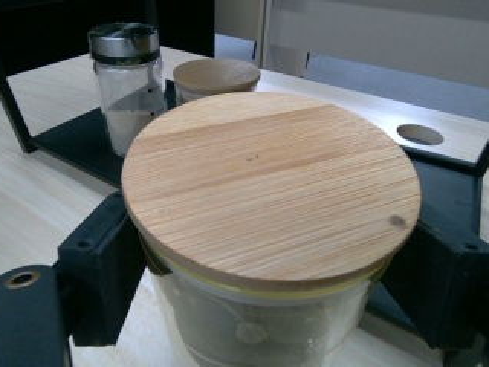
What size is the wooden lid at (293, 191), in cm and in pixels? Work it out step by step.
True size: about 6.1 cm
Edge pixels: (124, 191), (419, 191)
Size in pixels = 419 - 124 = 295 px
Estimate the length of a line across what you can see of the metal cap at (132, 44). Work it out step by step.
True size: about 5.7 cm
Edge pixels: (89, 44), (158, 44)
Size in pixels = 158 - 89 = 69 px
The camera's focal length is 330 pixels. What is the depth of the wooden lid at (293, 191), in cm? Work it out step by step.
Depth = focal length * true size / size in pixels = 330 * 6.1 / 295 = 6.8 cm
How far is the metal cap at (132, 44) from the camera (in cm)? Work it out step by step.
Depth = focal length * true size / size in pixels = 330 * 5.7 / 69 = 27.3 cm
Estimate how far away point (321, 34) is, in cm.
163.2
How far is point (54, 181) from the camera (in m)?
0.317
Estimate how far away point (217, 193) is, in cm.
6.7
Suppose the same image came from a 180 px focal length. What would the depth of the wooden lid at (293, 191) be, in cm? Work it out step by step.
Depth = focal length * true size / size in pixels = 180 * 6.1 / 295 = 3.7 cm
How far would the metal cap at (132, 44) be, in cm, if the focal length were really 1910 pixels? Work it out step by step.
Depth = focal length * true size / size in pixels = 1910 * 5.7 / 69 = 157.8 cm
